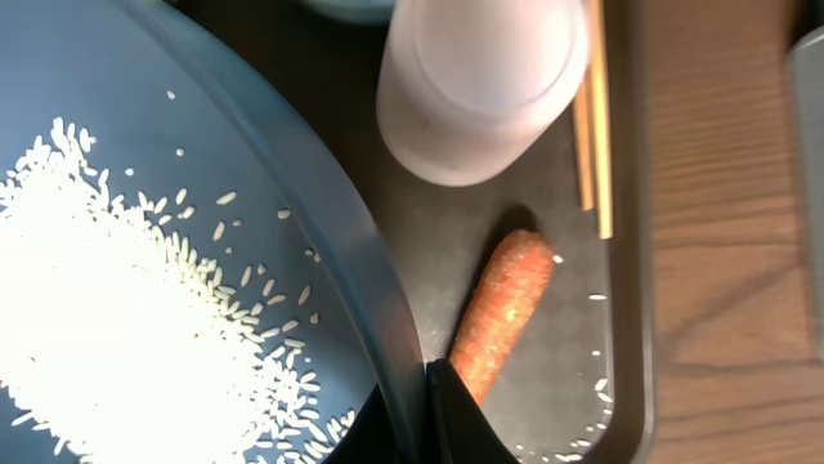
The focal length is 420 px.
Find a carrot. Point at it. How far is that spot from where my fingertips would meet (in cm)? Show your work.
Where the fingertips would meet: pixel (410, 381), depth ≈ 9.5 cm
Carrot: pixel (516, 277), depth ≈ 17.7 cm
Ahead = object depth − fingertip depth = 17.7 − 9.5 = 8.2 cm
Right of the fingertips ≈ 4.4 cm
Down from the fingertips ≈ -1.5 cm
Straight-line distance = √(ahead² + right² + down²) = √(8.2² + 4.4² + (-1.5)²) = 9.4 cm
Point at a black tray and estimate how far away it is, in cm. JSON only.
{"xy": [316, 56], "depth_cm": 19.4}
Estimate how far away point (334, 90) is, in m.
0.196
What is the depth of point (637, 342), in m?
0.198
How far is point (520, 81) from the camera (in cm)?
11.5
